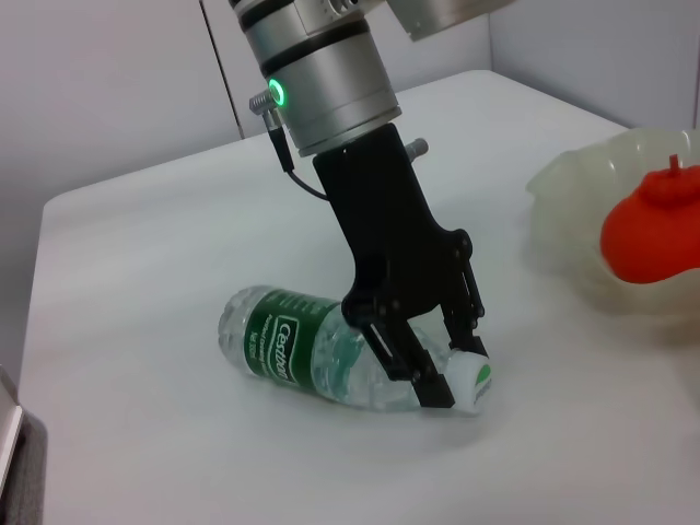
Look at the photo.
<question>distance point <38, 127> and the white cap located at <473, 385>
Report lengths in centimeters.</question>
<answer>66.0 cm.</answer>
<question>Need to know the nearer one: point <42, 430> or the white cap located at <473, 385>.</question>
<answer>The white cap located at <473, 385>.</answer>
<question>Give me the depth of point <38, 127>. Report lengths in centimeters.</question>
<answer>79.7 cm.</answer>
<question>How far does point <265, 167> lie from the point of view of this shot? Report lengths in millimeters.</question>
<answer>775 mm.</answer>
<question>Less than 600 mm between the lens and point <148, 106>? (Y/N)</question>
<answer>N.</answer>
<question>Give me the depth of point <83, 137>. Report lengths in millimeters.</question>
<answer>820 mm.</answer>
